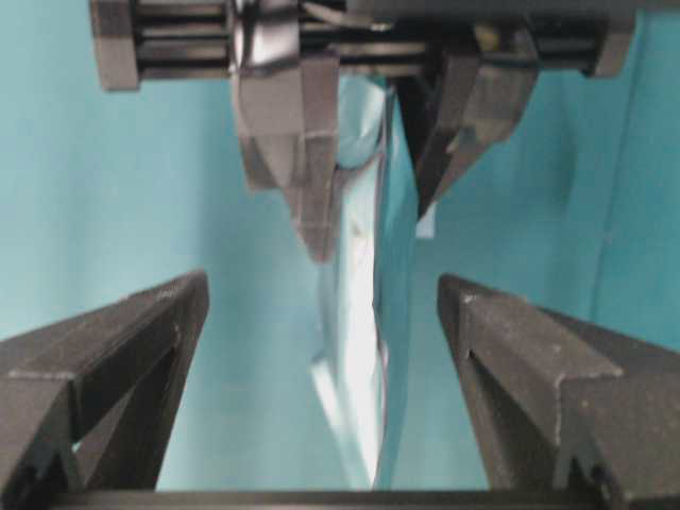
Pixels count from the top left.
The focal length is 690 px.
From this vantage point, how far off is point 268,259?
31.8 centimeters

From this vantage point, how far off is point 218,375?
33.2 centimeters

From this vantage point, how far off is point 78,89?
28.8 centimeters

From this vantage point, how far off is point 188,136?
29.8 centimeters

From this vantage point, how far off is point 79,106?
29.0 centimeters

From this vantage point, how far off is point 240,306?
32.3 centimeters

